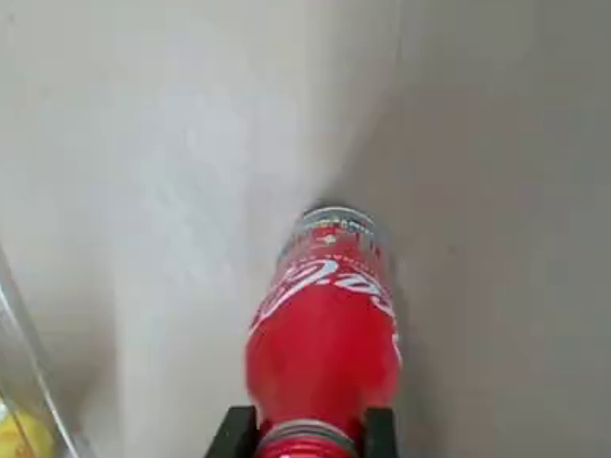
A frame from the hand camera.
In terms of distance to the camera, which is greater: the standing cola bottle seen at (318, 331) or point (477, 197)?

point (477, 197)

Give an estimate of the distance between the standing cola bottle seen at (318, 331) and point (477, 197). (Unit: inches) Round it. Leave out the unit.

6

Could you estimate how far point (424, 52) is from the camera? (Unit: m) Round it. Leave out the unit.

0.28

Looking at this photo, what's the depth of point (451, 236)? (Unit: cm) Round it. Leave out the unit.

30

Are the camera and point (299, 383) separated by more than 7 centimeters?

Yep.

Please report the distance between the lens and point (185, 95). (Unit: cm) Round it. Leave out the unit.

30

